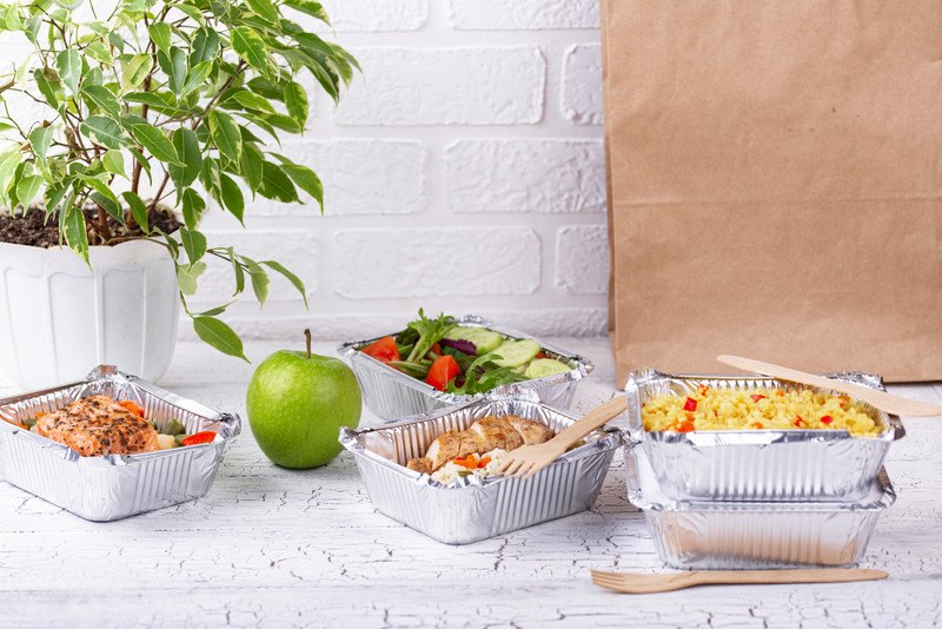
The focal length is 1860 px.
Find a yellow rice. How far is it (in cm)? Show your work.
Position in the image: (757, 412)
Opposite edges: (642, 410), (875, 422)
Apparent span = sqrt((875 - 642)^2 + (422 - 410)^2) = 233 px
Real span: about 13.2 cm
Depth = focal length * real span / apparent span = 1860 * 13.2 / 233 = 105.4 cm
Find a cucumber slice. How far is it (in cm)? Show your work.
Position in the image: (477, 338)
Opposite edges: (449, 331), (503, 342)
Apparent span = sqrt((503 - 449)^2 + (342 - 331)^2) = 55 px
Real span: about 3.9 cm
Depth = focal length * real span / apparent span = 1860 * 3.9 / 55 = 131.9 cm
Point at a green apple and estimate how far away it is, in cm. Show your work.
Position in the image: (302, 406)
Opposite edges: (286, 467), (310, 332)
Apparent span = sqrt((310 - 286)^2 + (467 - 332)^2) = 137 px
Real span: about 8.5 cm
Depth = focal length * real span / apparent span = 1860 * 8.5 / 137 = 115.4 cm
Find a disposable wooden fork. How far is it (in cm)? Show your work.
Position in the image: (729, 577)
Opposite edges: (595, 582), (887, 575)
Apparent span = sqrt((887 - 595)^2 + (582 - 575)^2) = 292 px
Real span: about 15.9 cm
Depth = focal length * real span / apparent span = 1860 * 15.9 / 292 = 101.3 cm
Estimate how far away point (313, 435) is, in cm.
116.1
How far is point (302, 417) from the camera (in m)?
1.152
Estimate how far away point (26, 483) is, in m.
1.143
